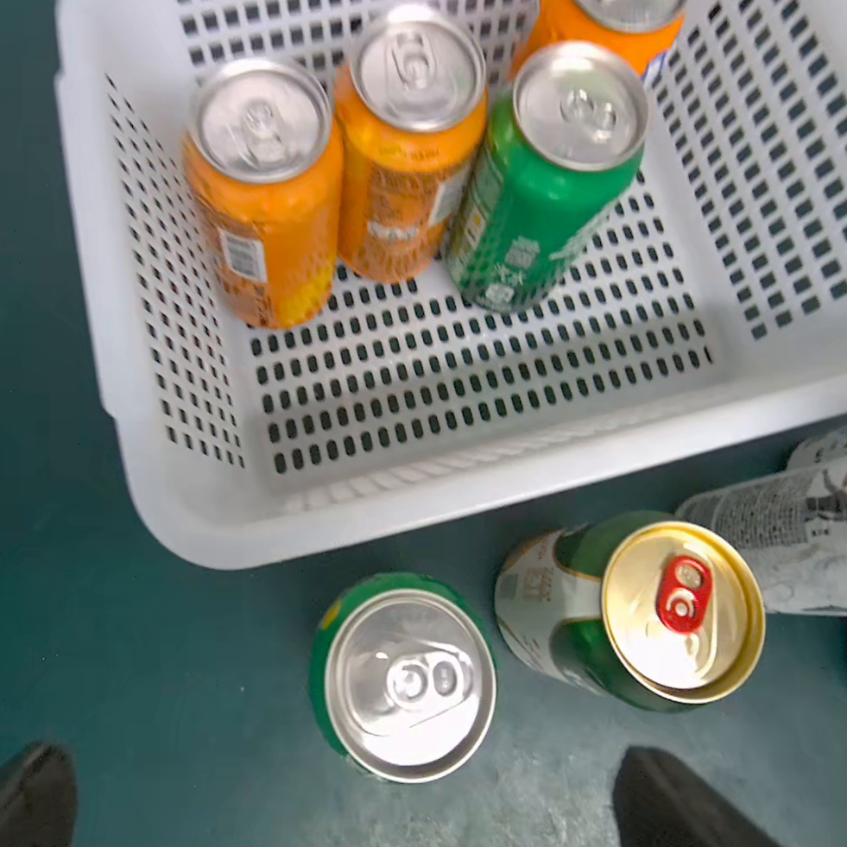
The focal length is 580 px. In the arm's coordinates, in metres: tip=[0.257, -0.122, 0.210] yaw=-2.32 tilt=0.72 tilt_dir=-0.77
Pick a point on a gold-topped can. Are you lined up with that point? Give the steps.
Gold-topped can: at (683, 611)
Where the gripper would land if lowered vertically: (339, 697)
Offset right in the picture ~ 0.113 m
Offset up in the picture ~ 0.024 m
Picture right, in the arm's axes = (cos(yaw), sin(yaw)) = (cos(-2.32), sin(-2.32)) = (-0.681, -0.732)
Picture up, in the arm's axes = (-sin(yaw), cos(yaw)) = (0.732, -0.681)
Move = offset right * picture right + offset up * picture up = 0.113 * (-0.681, -0.732) + 0.024 * (0.732, -0.681) = (-0.059, -0.099) m
New position = tip + move = (0.257, -0.122) + (-0.059, -0.099) = (0.198, -0.221) m
Distance to move = sqrt((-0.059)**2 + (-0.099)**2) = 0.115 m
Lined up (within 0.02 m)? 0.115 >= 0.02, so no
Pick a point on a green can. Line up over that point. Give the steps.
Green can: at (410, 681)
Where the gripper would land if lowered vertically: (339, 697)
Offset right in the picture ~ 0.023 m
Offset up in the picture ~ 0.005 m
Picture right, in the arm's axes = (cos(yaw), sin(yaw)) = (cos(-2.32), sin(-2.32)) = (-0.681, -0.732)
Picture up, in the arm's axes = (-sin(yaw), cos(yaw)) = (0.732, -0.681)
Move = offset right * picture right + offset up * picture up = 0.023 * (-0.681, -0.732) + 0.005 * (0.732, -0.681) = (-0.012, -0.020) m
New position = tip + move = (0.257, -0.122) + (-0.012, -0.020) = (0.245, -0.142) m
Distance to move = sqrt((-0.012)**2 + (-0.020)**2) = 0.023 m
Already lined up (within 0.02 m)? 0.023 >= 0.02, so no
